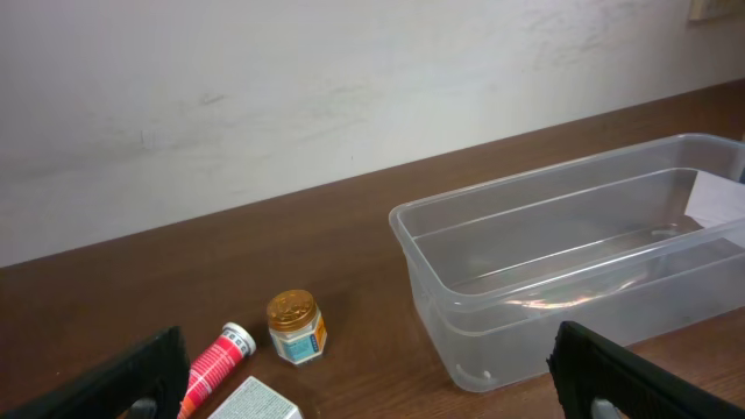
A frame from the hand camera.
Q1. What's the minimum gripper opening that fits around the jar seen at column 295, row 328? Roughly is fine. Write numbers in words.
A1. Four centimetres

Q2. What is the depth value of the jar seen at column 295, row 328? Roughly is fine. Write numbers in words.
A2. Twenty-nine centimetres

